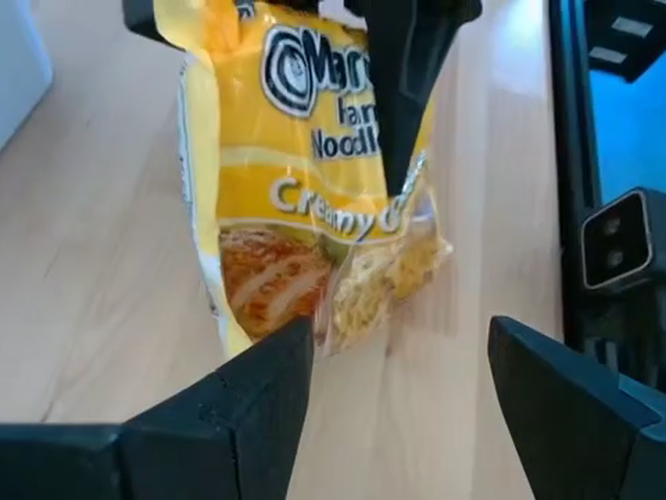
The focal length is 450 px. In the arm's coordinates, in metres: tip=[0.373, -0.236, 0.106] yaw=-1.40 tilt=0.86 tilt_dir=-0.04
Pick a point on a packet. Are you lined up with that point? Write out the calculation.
Packet: at (311, 195)
Spot straight below the gripper: (325, 406)
Error right in the image ≈ -0.022 m
Error up in the image ≈ 0.041 m
Image right, in the arm's axes = (cos(yaw), sin(yaw)) = (cos(-1.40), sin(-1.40)) = (0.170, -0.985)
Image up, in the arm's axes = (-sin(yaw), cos(yaw)) = (0.985, 0.170)
Move = error right · image right + error up · image up = -0.022 · (0.170, -0.985) + 0.041 · (0.985, 0.170) = (0.037, 0.029) m
Goal = tip + move = (0.373, -0.236) + (0.037, 0.029) = (0.410, -0.207) m
Length of the move = √(0.037² + 0.029²) = 0.047 m
Lined up (within 0.02 m)? 0.047 ≥ 0.02, so no
